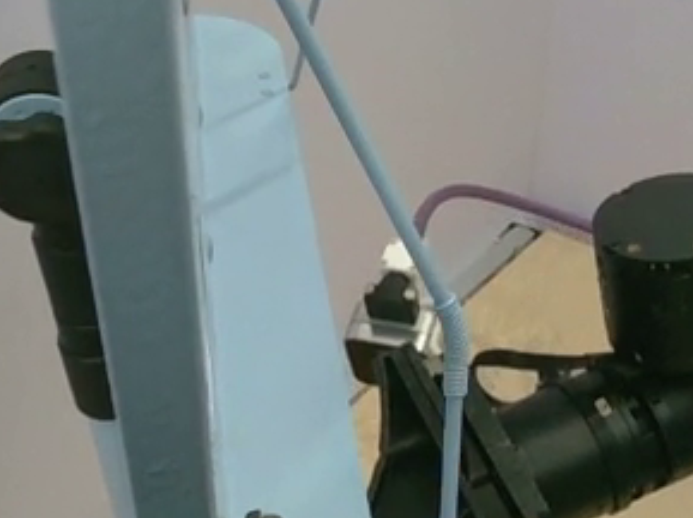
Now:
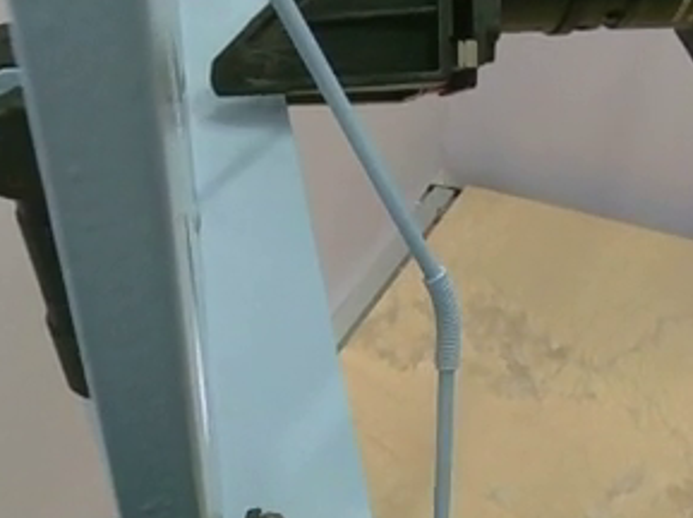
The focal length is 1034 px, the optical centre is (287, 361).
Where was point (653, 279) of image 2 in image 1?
out of view
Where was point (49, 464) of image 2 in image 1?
[86, 428]
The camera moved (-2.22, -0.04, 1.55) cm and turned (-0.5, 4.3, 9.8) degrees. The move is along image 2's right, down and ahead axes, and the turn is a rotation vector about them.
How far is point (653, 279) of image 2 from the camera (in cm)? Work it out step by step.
In image 1: out of view, so can't triangulate
Depth by eye: about 89.4 cm
